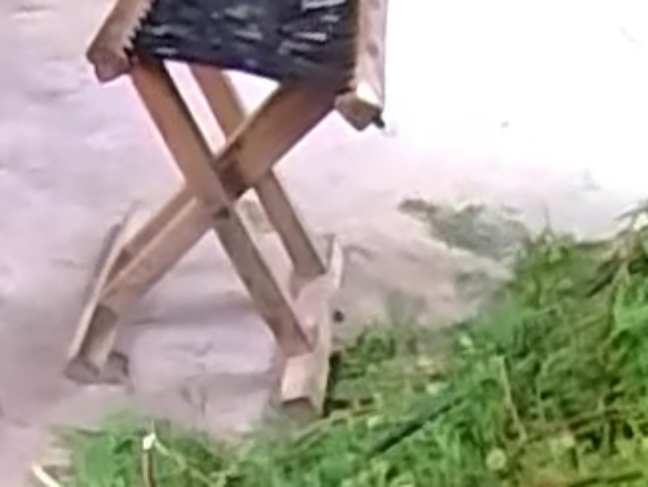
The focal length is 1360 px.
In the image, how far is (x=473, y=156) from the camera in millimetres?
1789

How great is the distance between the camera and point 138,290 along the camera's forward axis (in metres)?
1.239

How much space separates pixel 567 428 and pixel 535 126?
1.000m

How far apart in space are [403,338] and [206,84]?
324 mm

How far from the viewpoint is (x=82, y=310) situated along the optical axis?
1241 millimetres

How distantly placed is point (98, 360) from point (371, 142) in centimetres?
59.9

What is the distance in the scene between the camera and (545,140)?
5.979 feet

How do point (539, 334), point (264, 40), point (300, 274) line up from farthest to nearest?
point (300, 274), point (264, 40), point (539, 334)

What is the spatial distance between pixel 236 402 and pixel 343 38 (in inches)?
13.37

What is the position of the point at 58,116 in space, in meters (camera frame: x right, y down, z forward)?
(-0.328, -0.157, 1.657)

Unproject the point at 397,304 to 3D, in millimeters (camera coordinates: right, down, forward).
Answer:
(71, 60, 1362)

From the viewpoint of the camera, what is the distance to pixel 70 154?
5.214 ft

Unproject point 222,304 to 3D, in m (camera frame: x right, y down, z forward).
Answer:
(-0.104, 0.062, 1.382)

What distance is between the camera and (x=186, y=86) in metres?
1.178

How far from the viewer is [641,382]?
0.856 metres

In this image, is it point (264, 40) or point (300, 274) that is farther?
point (300, 274)

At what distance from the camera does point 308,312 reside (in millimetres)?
1296

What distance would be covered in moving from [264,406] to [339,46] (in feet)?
1.055

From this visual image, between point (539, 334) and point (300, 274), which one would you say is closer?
point (539, 334)

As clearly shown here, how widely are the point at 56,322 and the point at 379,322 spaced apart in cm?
31.6

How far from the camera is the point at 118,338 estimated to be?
1.229 metres

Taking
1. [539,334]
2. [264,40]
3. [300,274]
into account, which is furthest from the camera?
[300,274]
